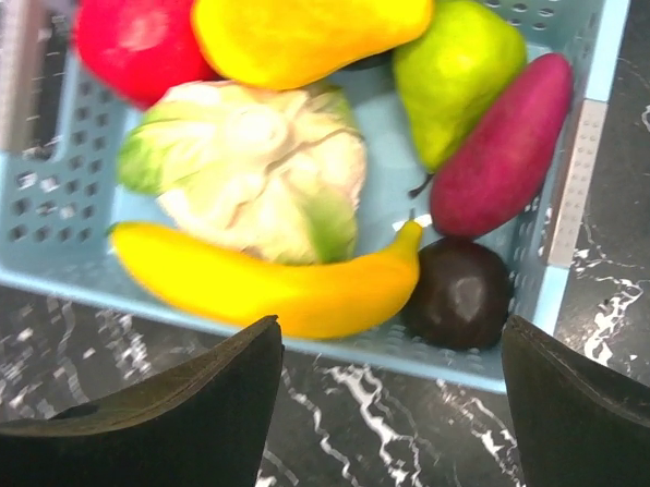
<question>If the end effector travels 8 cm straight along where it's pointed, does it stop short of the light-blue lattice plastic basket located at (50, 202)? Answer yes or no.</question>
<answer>Yes.</answer>
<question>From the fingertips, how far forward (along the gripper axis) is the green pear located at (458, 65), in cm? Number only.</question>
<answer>14.4</answer>
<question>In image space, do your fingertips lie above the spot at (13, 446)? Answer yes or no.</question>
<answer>Yes.</answer>
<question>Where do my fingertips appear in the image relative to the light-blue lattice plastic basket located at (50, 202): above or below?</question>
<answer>Below.</answer>
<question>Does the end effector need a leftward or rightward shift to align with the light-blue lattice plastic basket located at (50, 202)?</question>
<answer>left</answer>
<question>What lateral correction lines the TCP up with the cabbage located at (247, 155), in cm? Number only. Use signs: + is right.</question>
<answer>-6.8</answer>
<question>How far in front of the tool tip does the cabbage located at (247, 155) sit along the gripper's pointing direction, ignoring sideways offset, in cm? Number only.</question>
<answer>10.4</answer>
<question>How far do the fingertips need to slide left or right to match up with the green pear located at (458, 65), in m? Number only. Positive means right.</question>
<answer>0.034</answer>
